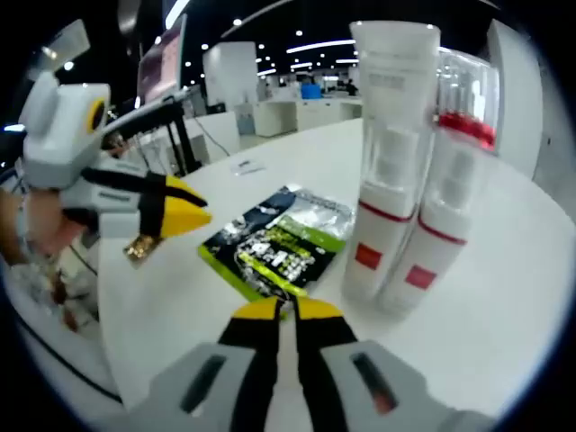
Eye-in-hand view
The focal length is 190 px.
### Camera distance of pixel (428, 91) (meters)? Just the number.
0.066

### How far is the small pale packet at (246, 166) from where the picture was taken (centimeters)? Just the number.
36.7

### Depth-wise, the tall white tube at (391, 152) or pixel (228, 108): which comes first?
tall white tube at (391, 152)

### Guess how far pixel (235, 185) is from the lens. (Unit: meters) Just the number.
0.300

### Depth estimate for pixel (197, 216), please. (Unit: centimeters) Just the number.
13.8

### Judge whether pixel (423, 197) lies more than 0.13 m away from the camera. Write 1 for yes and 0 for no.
0

